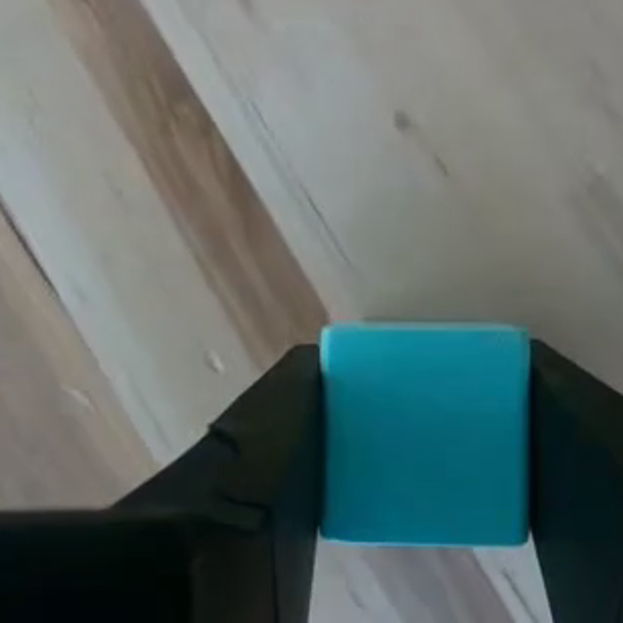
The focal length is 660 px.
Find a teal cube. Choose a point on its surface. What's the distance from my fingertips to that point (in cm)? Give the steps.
Where the fingertips would meet: pixel (415, 380), depth ≈ 11.0 cm
Teal cube: pixel (423, 381), depth ≈ 9.2 cm
Forward = object depth - fingertip depth = 9.2 - 11.0 = -1.8 cm
Right of the fingertips ≈ 0.0 cm
Down from the fingertips ≈ -0.3 cm
Total distance = √(forward² + right² + down²) = √((-1.8)² + 0.0² + (-0.3)²) = 1.8 cm
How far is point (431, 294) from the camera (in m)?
0.122
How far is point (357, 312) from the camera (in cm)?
12.3
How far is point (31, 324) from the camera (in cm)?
12.9
